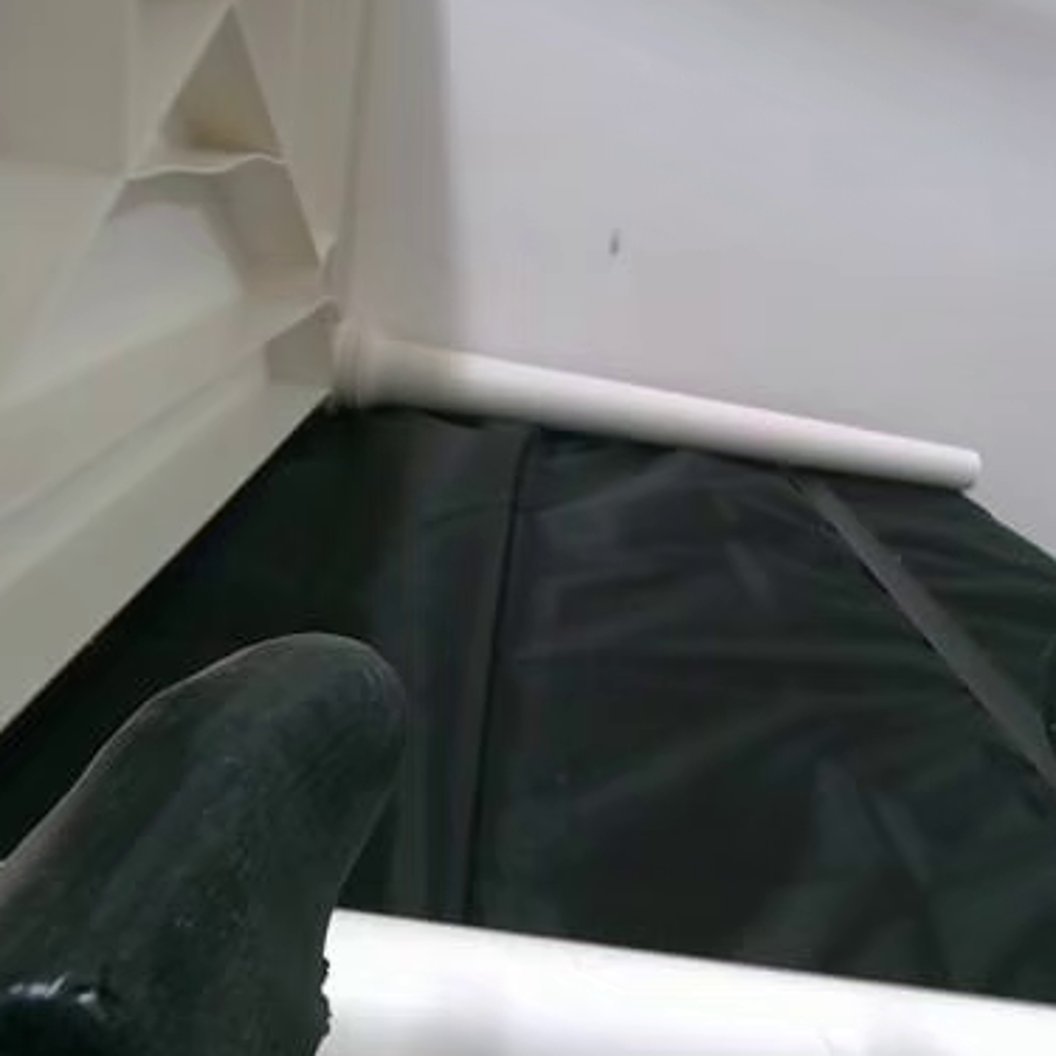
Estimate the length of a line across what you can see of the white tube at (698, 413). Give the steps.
Physical size ≈ 36.3 cm
Endpoints: (337, 362), (975, 453)
Size in the image = sqrt((975 - 337)^2 + (453 - 362)^2) = 644 px
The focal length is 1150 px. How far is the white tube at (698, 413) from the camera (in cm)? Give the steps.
Depth = focal length * physical size / size in the image = 1150 * 36.3 / 644 = 64.8 cm
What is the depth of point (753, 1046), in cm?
18.7
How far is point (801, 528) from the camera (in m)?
0.535
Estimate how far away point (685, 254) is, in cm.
64.5
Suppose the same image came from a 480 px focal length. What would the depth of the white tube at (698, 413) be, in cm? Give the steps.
Depth = focal length * physical size / size in the image = 480 * 36.3 / 644 = 27.1 cm
